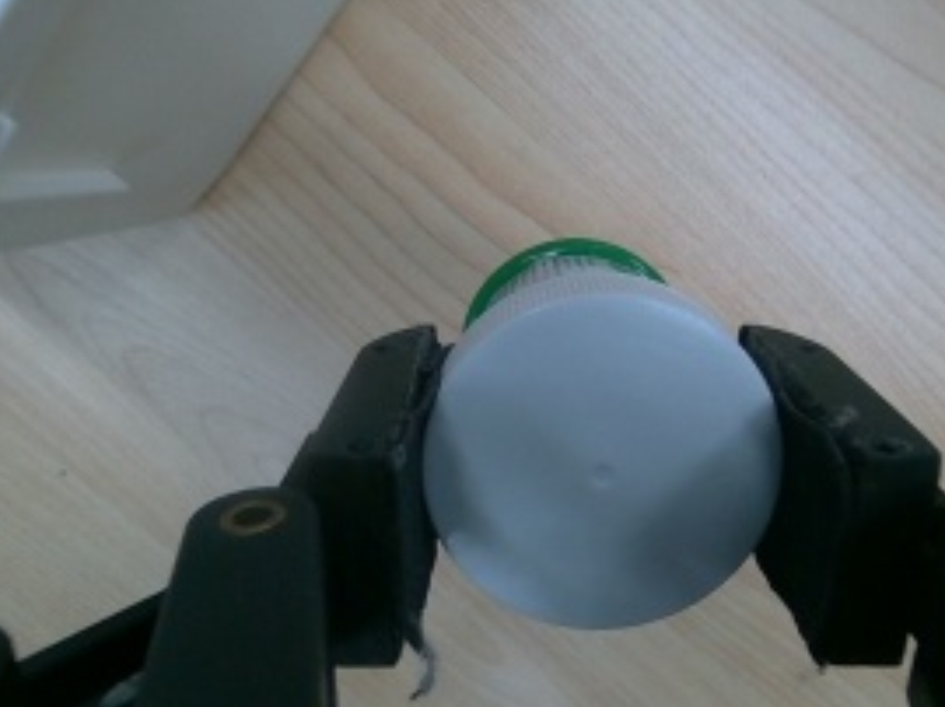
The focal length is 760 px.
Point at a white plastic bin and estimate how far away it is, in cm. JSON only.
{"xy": [71, 57], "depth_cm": 11.5}
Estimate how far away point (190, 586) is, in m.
0.060
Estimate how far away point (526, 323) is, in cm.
8.2
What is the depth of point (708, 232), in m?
0.217
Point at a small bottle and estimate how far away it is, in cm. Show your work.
Position in the image: (603, 439)
Edge pixels: (459, 347), (742, 559)
Apparent size = √((742 − 459)² + (559 − 347)²) = 354 px
Physical size ≈ 4.0 cm
Depth = focal length × physical size ÷ apparent size = 760 × 4.0 ÷ 354 = 8.6 cm
